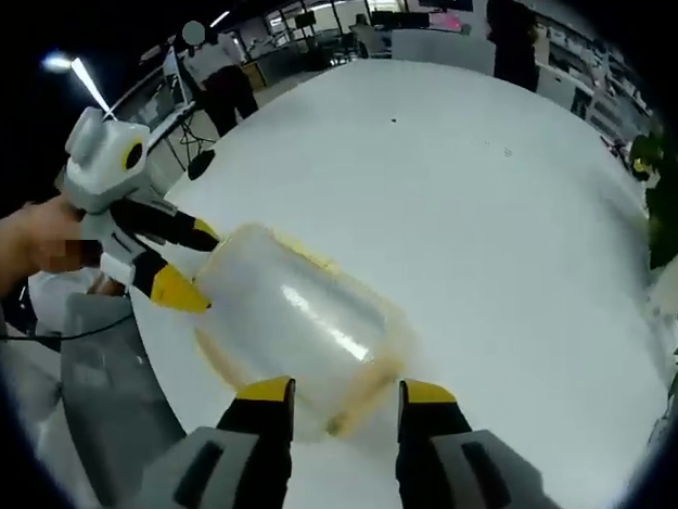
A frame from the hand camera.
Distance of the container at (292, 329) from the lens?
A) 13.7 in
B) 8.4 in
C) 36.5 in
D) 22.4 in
B) 8.4 in
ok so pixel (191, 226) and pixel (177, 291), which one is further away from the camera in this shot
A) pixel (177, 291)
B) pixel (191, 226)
B) pixel (191, 226)
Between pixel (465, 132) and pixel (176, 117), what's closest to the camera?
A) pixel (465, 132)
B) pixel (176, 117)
A) pixel (465, 132)
